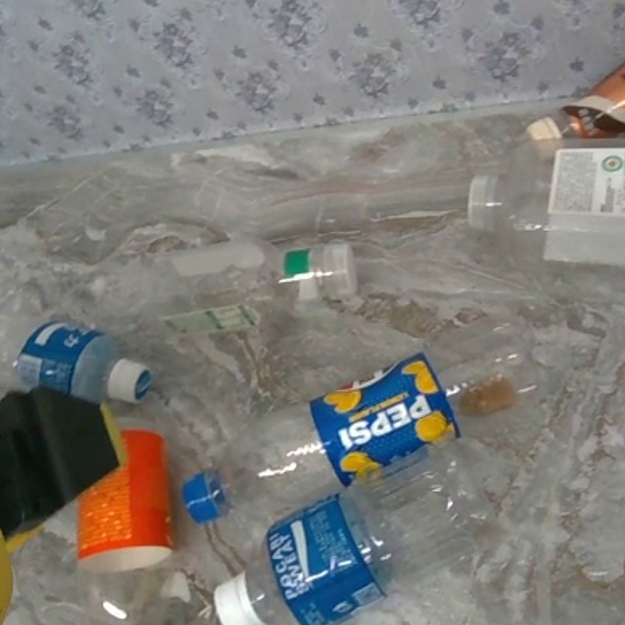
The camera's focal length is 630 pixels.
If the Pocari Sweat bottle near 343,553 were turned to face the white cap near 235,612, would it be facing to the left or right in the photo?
left

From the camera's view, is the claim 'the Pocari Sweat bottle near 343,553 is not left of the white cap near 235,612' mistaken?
no

